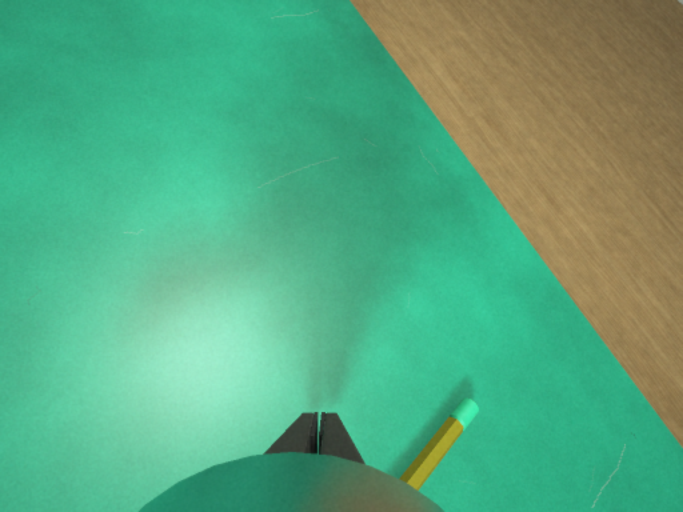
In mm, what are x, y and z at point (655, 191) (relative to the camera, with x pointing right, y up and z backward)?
(1309, 270, -1855)

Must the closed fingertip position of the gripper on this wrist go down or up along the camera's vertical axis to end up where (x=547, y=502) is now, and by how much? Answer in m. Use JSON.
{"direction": "down", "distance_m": 0.038}

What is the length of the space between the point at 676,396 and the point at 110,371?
63.18 inches

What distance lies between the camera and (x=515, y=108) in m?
1.777

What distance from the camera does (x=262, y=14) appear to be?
0.840 feet

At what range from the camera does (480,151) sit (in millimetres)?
1548

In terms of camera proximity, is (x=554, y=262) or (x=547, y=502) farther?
(x=554, y=262)

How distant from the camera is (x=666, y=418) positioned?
123.8 cm

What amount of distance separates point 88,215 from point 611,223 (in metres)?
1.814

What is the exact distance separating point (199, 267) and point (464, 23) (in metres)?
2.185

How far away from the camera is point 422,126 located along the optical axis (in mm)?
258

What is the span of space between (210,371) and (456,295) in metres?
0.113

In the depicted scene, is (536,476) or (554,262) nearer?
(536,476)

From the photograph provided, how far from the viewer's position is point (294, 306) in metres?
0.172

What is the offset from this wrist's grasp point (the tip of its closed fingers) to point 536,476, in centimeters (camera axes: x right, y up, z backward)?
(8.3, -3.1, -3.6)

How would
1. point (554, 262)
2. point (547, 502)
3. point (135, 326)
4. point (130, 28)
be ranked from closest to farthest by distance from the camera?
point (135, 326) → point (547, 502) → point (130, 28) → point (554, 262)

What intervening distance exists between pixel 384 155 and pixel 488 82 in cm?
179.7

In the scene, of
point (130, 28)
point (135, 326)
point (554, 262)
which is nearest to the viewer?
point (135, 326)

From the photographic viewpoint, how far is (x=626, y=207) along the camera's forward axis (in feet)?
5.610

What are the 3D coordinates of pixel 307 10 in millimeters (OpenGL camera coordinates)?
(-21, 152, -275)

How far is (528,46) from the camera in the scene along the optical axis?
211.1 cm

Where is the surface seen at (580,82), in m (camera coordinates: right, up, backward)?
(1.141, 0.829, -2.121)

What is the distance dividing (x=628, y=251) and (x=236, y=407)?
1.770 m

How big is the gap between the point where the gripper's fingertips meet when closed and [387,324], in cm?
5.9

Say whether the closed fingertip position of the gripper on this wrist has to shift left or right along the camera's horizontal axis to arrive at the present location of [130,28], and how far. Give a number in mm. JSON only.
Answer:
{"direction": "left", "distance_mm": 94}

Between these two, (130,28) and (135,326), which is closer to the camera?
(135,326)

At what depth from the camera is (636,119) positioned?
214.1 centimetres
